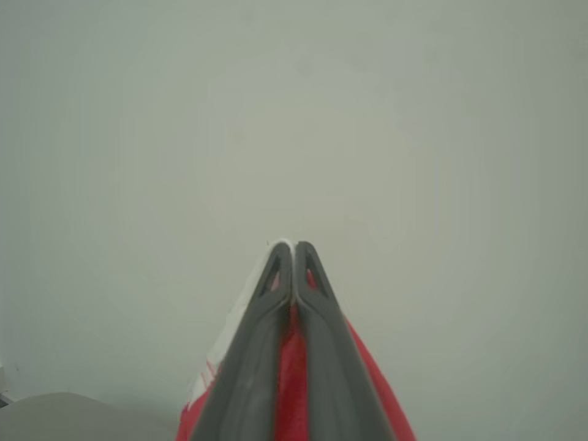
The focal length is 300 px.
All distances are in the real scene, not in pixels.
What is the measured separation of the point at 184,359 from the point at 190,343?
0.130 ft

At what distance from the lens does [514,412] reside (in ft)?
1.172

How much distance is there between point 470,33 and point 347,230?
285mm

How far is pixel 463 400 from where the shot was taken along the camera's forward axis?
383mm

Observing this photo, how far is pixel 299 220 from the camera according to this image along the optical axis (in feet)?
1.539

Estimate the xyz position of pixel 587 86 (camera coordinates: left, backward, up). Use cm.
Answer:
(-33.0, -32.2, 15.3)

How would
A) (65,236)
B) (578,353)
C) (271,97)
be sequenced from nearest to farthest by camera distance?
(578,353)
(271,97)
(65,236)

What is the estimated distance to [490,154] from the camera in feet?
1.195

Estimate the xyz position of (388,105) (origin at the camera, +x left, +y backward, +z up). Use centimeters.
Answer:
(-12.5, -40.7, 15.3)

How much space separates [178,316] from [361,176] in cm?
43.6

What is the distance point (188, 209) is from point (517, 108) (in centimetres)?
50.9

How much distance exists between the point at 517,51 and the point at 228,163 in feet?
1.365

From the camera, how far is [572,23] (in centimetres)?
32.4

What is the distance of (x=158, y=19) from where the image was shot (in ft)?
1.768

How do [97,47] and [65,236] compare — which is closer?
[97,47]

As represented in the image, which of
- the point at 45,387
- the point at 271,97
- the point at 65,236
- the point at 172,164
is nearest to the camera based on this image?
the point at 271,97

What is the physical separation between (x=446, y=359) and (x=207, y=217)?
0.439 metres

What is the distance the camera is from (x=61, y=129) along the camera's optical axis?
2.176ft

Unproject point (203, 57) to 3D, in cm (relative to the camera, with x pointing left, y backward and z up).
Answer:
(14.7, -50.9, 26.5)

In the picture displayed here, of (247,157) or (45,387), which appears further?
(45,387)

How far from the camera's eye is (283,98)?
1.517 feet

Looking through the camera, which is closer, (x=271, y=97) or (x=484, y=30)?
(x=484, y=30)

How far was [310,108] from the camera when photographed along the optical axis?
1.469ft
